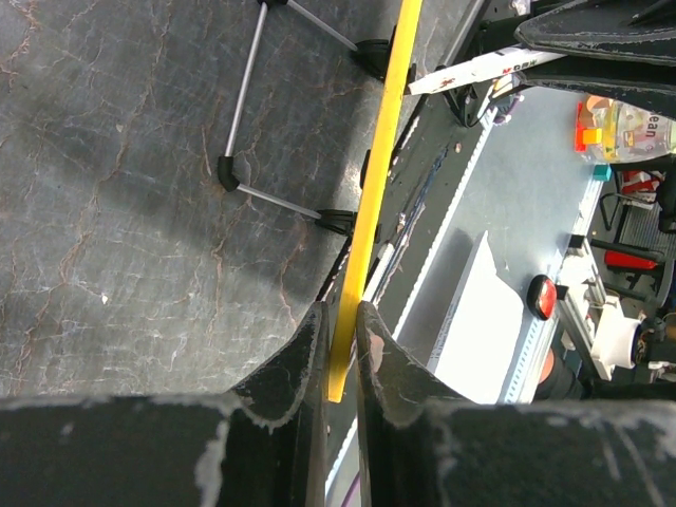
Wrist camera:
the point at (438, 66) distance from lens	0.503 meters.
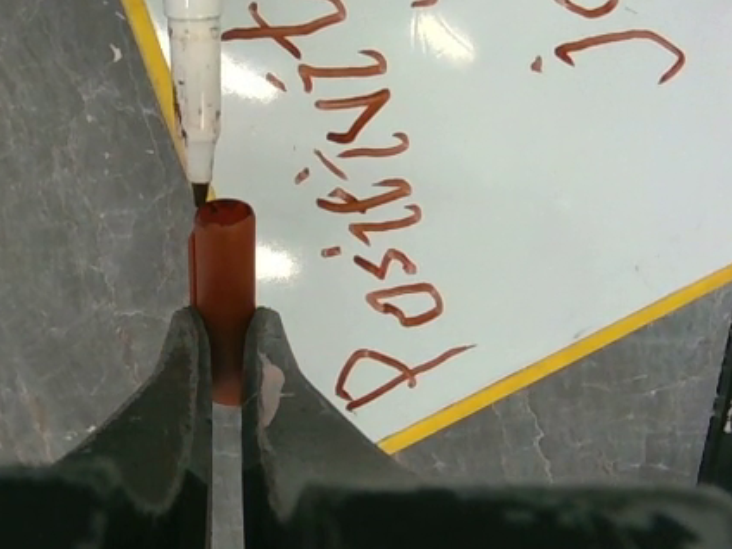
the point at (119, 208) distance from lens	0.464 meters.
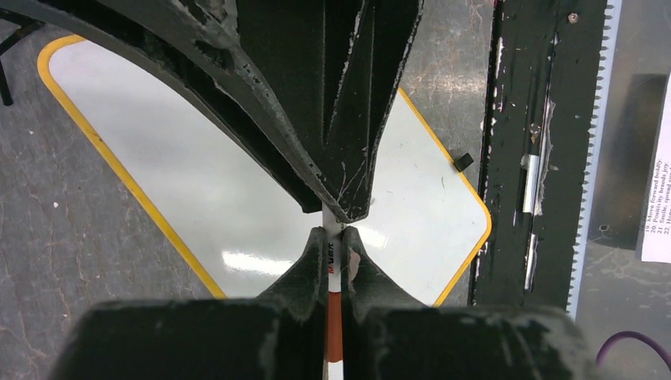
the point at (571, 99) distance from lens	0.392 meters.
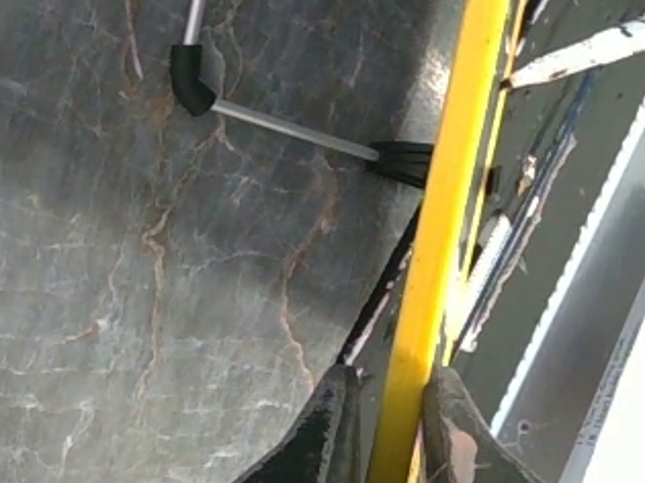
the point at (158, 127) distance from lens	0.321 meters.
